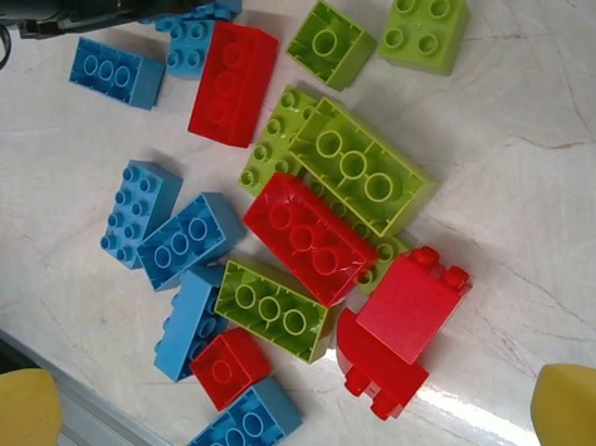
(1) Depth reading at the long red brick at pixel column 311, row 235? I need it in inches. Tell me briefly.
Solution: Estimated at 9.6 inches.
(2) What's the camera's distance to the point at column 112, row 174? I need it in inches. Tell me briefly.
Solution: Roughly 13.5 inches.
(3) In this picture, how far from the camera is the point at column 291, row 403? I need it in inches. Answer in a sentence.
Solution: The depth is 11.0 inches.
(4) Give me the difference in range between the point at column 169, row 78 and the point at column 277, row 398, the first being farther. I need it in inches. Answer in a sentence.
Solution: The point at column 169, row 78 is 1.8 inches farther back.
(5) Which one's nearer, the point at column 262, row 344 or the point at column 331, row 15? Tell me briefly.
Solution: Looks like the point at column 331, row 15.
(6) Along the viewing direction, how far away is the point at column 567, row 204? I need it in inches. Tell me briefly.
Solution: Roughly 8.4 inches.
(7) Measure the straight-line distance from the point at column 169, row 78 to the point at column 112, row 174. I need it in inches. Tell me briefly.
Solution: 3.2 inches or so.
